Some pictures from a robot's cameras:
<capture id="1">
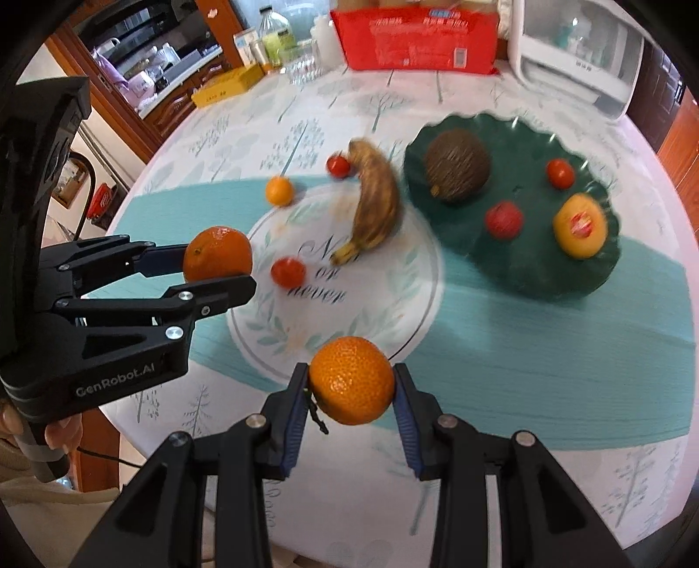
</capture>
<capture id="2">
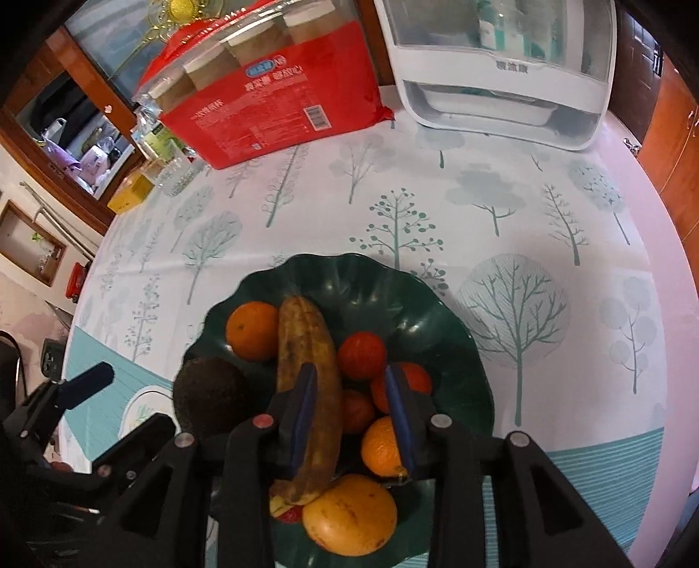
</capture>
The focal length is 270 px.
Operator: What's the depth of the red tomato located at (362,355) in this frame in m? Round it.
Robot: 0.15 m
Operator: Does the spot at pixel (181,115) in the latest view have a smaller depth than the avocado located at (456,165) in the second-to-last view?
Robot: no
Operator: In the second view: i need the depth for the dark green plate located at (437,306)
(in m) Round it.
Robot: 0.16 m
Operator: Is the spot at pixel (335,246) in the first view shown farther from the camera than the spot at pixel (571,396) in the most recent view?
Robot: yes
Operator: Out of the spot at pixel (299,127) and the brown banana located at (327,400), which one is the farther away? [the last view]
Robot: the spot at pixel (299,127)
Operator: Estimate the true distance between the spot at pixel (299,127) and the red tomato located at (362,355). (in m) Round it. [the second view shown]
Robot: 0.30 m
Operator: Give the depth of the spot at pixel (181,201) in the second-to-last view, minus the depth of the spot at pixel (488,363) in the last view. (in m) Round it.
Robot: 0.17 m
